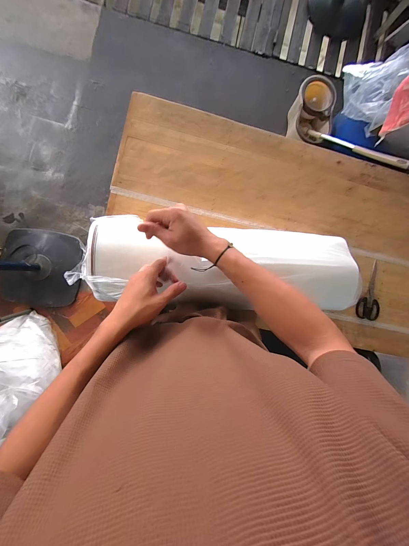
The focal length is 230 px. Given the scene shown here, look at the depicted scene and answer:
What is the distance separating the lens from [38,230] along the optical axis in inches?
53.60

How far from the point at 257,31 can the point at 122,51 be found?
88.6cm

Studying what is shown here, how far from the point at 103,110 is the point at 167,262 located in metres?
1.42

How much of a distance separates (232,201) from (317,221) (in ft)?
0.87

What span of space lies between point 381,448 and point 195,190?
606 mm

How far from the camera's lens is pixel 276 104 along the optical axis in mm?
1460

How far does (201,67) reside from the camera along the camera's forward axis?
143.5cm

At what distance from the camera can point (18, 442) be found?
0.920 ft

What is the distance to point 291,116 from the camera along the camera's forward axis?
144.7 centimetres

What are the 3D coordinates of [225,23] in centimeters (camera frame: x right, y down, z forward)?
(13.8, -164.4, 149.8)

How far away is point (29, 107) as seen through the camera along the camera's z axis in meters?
1.33

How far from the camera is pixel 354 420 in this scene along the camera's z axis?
19.9 centimetres

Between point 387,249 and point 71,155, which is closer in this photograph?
point 387,249

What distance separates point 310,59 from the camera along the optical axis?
1.54 metres

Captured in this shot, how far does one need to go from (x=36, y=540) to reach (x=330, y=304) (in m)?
0.60

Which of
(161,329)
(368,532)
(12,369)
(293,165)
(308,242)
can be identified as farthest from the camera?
(12,369)

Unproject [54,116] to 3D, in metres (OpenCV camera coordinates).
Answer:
(-0.892, -0.931, 1.354)

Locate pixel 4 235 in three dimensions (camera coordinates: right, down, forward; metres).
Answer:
(-1.135, -0.210, 1.292)

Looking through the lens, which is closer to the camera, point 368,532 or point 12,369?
point 368,532

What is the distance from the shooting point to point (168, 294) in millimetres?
392

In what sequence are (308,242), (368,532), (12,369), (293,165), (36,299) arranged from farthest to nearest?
(36,299) → (12,369) → (293,165) → (308,242) → (368,532)

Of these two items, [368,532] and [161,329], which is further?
[161,329]

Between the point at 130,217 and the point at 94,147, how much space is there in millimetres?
1170
